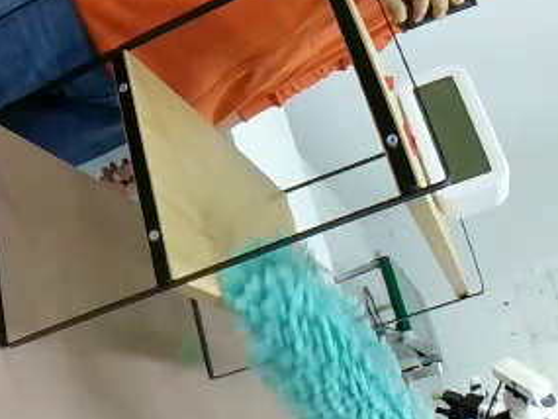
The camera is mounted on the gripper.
Question: Point <243, 394> from point <53, 318>, distance? In m, please.
Answer: 0.474 meters

Question: Point <537, 141> from point <318, 369>, distance? In m, please.
Answer: 4.074 meters

Question: Point <284, 374> from point <359, 30>, distance? In m, please.
Answer: 0.278 meters

Question: Give the depth of point <537, 141> relative to the camera. In m, please.
Answer: 4.265 meters

Question: Need depth of point <139, 77> from the camera. In m, please.
Answer: 0.610 meters

Question: Hey, which is nearer the camera, point <243, 394> or point <318, 369>?
Answer: point <318, 369>

Question: Report the depth value at point <284, 374>. In m, please.
Answer: 0.566 meters

Question: Is point <359, 30> nearer the camera than point <53, 318>, or is it the reverse?
Answer: point <359, 30>

